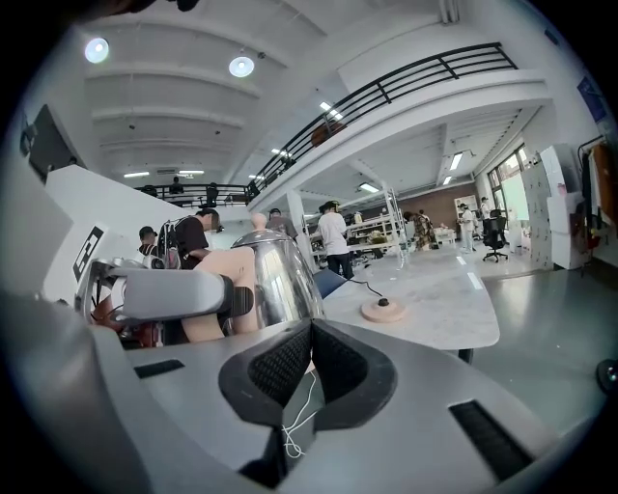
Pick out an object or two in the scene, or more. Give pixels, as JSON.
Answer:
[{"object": "kettle", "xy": [276, 276]}]

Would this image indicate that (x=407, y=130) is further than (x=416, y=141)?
No

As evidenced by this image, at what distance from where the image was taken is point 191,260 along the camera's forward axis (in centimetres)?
90.4

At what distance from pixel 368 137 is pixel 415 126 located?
0.75 metres

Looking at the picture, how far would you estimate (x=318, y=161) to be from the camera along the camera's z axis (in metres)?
2.63

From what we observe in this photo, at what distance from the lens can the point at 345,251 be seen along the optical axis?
2042 millimetres

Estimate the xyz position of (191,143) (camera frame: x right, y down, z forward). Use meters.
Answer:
(-4.280, -3.708, 3.697)

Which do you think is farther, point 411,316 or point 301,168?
point 301,168

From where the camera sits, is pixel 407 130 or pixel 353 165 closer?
pixel 407 130

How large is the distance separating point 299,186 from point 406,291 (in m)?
3.19

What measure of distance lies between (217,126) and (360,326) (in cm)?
614.9

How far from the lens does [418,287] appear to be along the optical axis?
539mm

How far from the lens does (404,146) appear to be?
2.39 metres

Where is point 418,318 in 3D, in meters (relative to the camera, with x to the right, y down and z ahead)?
(0.309, 0.209, 0.339)

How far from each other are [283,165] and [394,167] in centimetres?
309.4

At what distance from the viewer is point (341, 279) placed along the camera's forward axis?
962 mm

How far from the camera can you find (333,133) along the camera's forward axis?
8.227 ft

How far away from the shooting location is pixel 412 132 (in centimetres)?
160.4
